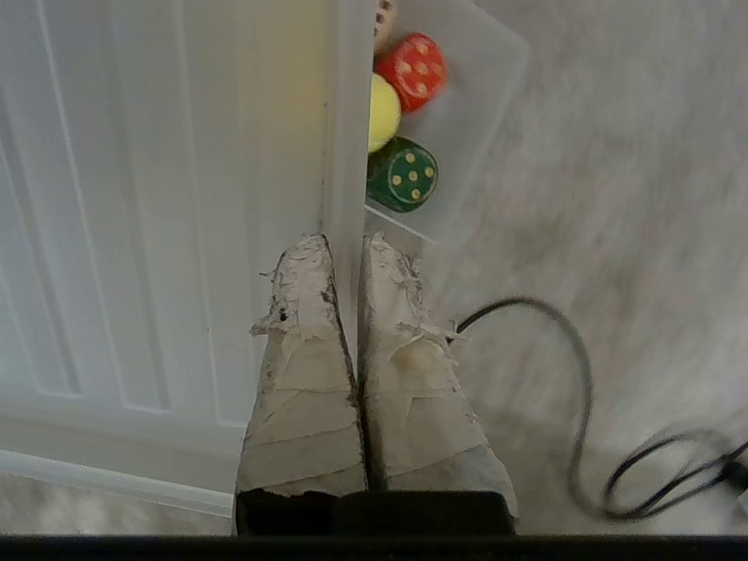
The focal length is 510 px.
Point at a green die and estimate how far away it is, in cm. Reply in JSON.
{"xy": [400, 164], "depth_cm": 43.7}
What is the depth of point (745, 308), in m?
0.65
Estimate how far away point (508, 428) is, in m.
0.57
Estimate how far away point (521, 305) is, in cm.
55.1
